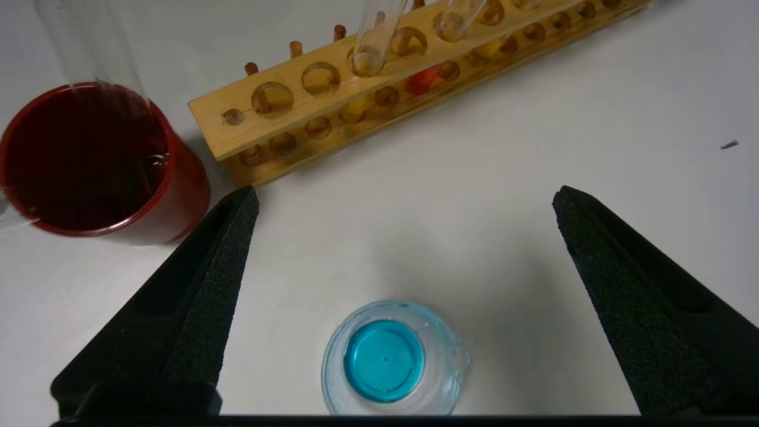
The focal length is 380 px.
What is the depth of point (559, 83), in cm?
34.2
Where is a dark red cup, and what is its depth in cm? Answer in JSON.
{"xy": [178, 190], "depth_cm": 21.0}
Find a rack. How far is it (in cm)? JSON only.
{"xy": [299, 103], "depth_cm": 21.3}
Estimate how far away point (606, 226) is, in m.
0.10
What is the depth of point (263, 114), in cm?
21.3
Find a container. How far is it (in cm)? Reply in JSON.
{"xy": [442, 356], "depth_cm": 28.0}
